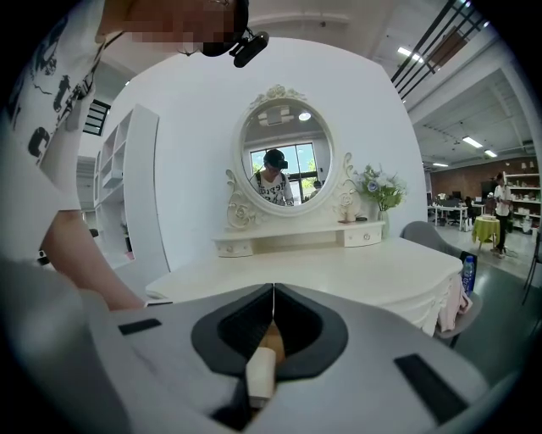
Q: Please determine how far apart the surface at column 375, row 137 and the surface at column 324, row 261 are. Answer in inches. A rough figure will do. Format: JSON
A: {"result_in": 27}
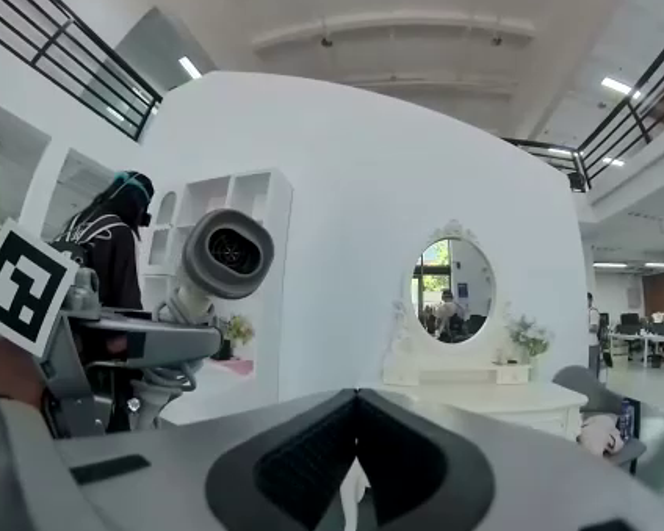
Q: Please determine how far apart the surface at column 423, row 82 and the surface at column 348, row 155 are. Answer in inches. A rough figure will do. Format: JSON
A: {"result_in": 175}
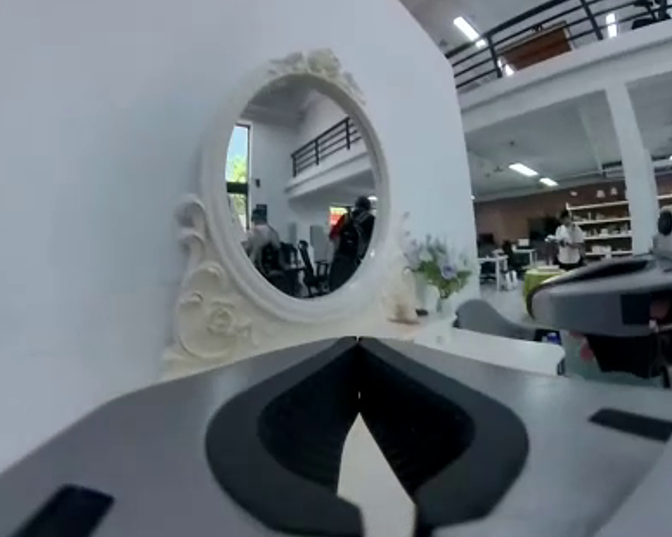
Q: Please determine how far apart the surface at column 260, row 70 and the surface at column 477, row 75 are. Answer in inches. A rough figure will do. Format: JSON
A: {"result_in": 134}
